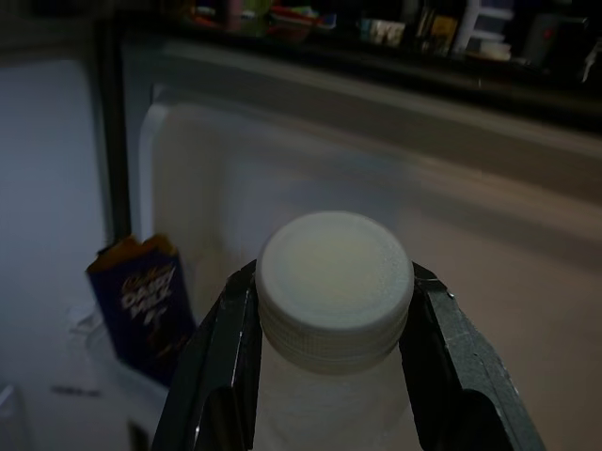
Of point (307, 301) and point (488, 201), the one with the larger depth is point (488, 201).
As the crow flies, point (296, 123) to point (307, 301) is 126 mm.
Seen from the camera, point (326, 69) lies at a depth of 172 mm.
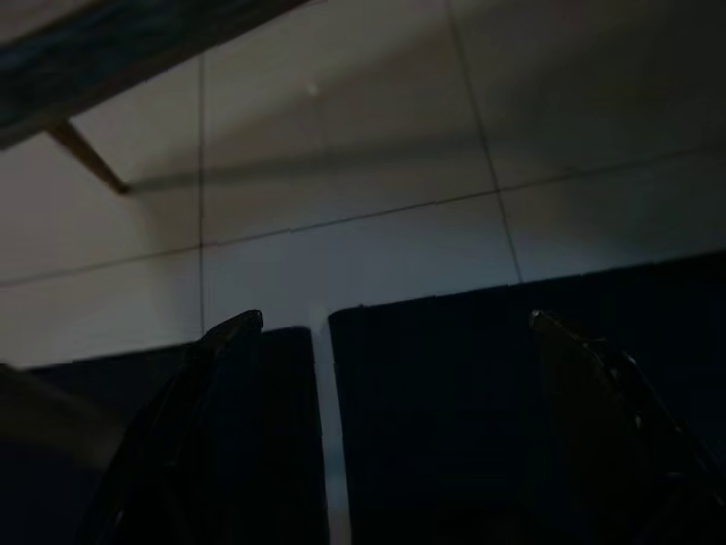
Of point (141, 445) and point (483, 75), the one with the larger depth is point (483, 75).
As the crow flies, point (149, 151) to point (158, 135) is 34 mm.
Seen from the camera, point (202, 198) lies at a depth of 790 mm.
